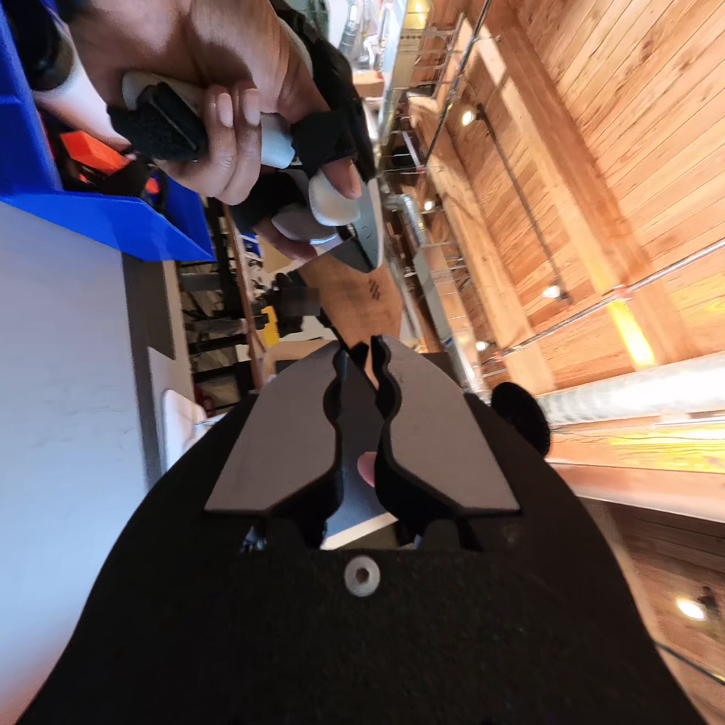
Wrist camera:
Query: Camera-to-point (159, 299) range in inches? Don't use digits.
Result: Twenty inches
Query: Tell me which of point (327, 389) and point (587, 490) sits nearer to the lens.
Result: Point (327, 389)
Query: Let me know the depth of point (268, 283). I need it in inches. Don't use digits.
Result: Ninety-eight inches
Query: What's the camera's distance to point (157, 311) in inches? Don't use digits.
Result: Nineteen inches
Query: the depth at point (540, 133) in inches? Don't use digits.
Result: Ninety-three inches
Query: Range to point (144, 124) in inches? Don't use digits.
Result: Five inches
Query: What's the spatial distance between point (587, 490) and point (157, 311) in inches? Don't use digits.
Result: One hundred ten inches
